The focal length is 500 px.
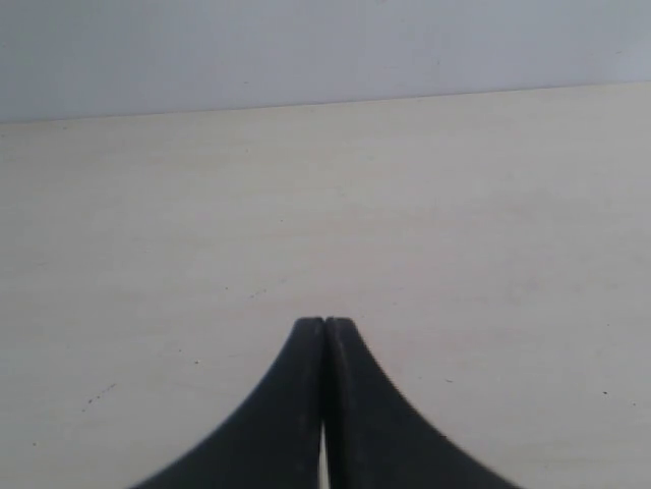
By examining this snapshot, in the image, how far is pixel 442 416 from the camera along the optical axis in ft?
0.972

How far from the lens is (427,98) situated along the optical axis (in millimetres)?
679

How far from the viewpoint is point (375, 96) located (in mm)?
678

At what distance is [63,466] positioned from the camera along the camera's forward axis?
0.919ft

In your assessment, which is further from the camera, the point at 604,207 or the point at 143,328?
the point at 604,207

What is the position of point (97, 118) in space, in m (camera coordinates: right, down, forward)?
(-0.295, -0.134, 0.657)

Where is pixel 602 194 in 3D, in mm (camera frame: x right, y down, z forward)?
(263, -26, 477)

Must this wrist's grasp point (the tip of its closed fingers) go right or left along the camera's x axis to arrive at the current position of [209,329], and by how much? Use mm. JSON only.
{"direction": "left", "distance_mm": 83}

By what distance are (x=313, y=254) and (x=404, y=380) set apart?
13.9 centimetres

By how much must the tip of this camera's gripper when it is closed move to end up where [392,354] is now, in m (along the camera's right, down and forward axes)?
(0.044, 0.056, 0.214)

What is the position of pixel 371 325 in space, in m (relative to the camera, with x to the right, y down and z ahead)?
(0.034, 0.073, 0.354)

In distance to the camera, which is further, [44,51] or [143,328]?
[44,51]

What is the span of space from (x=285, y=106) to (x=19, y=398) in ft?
1.522

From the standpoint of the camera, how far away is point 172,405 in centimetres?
30.8

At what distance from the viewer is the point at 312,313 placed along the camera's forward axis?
0.365 metres

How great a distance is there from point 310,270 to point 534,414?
0.186 metres

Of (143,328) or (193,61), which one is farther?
(193,61)

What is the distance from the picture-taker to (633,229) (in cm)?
43.2

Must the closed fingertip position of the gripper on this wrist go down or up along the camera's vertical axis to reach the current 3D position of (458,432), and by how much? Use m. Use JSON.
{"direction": "down", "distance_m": 0.088}

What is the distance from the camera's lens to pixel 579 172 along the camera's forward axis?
1.675 feet

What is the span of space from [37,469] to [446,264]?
0.303m

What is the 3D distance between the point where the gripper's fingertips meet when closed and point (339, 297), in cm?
25.9

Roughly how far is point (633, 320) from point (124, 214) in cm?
42.8

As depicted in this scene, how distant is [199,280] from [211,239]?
0.052m

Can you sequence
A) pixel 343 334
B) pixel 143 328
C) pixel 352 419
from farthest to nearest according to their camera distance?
pixel 143 328 → pixel 343 334 → pixel 352 419

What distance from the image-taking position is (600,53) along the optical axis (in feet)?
2.188

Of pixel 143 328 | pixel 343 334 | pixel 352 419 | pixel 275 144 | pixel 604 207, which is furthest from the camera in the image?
pixel 275 144
